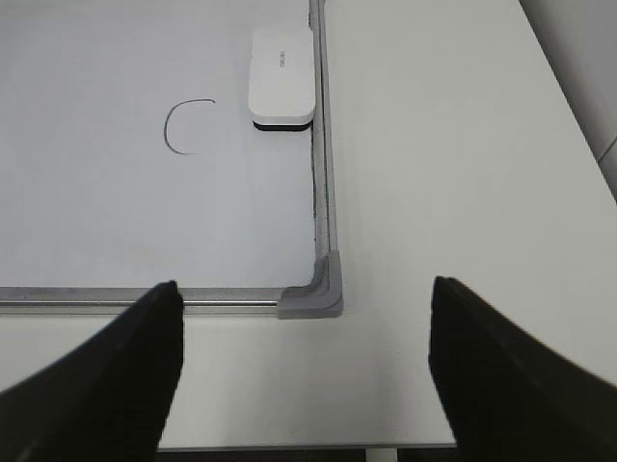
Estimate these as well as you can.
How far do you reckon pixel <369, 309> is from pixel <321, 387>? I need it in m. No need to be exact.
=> 0.07
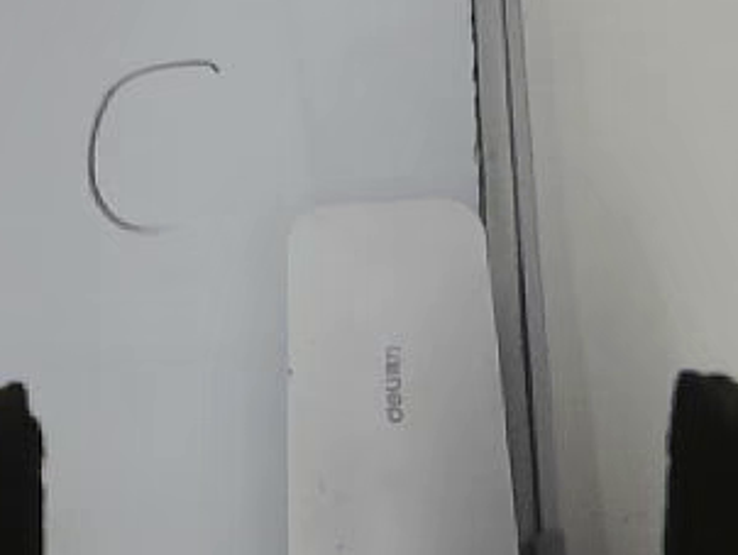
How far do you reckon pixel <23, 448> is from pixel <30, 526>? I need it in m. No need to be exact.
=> 0.01
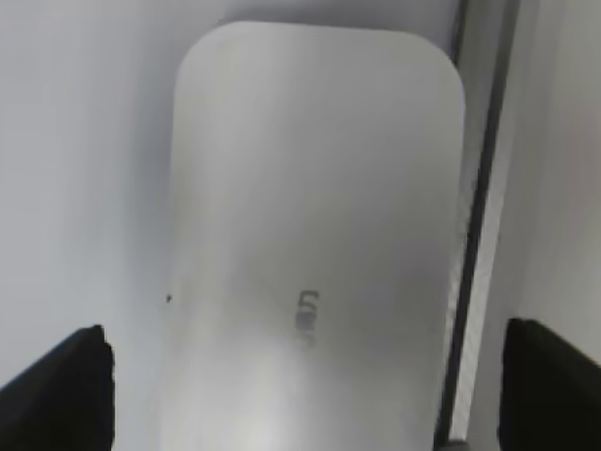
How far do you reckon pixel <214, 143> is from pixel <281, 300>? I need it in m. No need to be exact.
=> 0.04
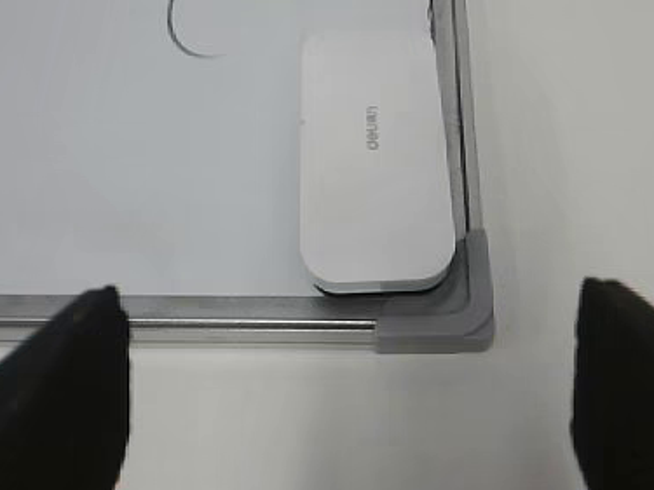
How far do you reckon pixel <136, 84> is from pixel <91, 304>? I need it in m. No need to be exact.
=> 0.33
